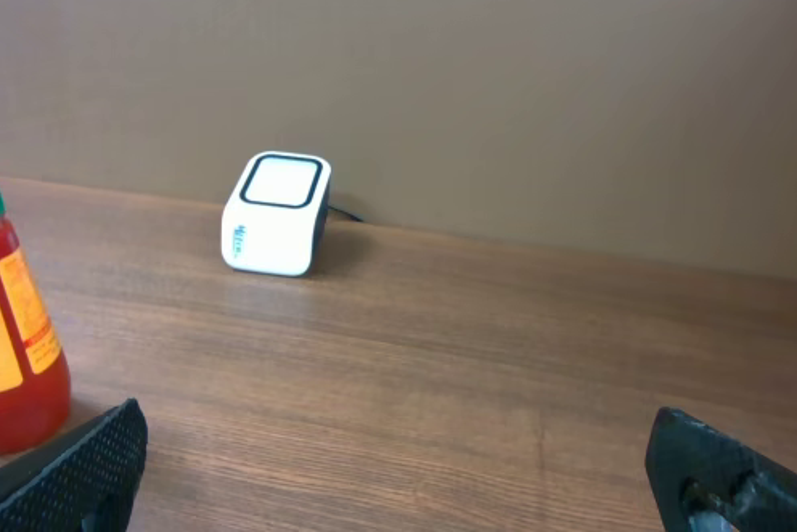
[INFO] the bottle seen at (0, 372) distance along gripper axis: 5.7 in
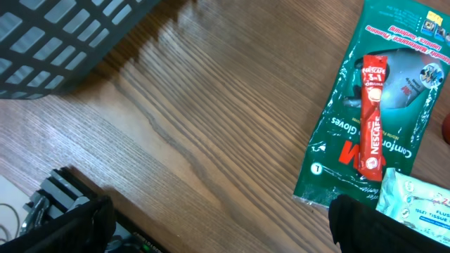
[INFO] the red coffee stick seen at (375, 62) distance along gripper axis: 8.7 in
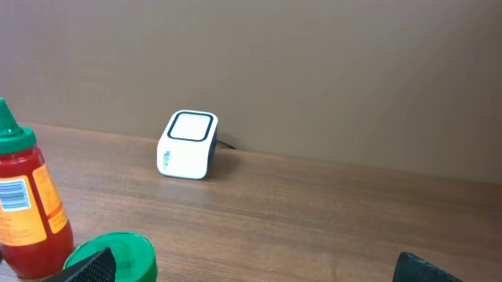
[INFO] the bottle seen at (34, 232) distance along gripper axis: 5.7 in
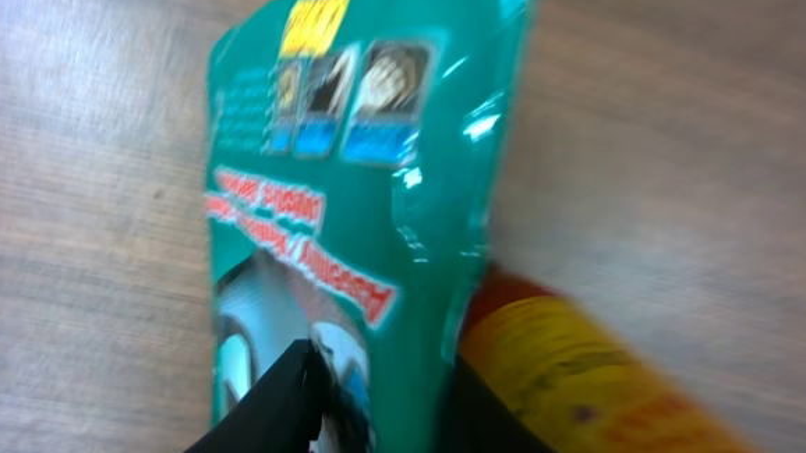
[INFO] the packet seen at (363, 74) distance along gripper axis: 1.0 in
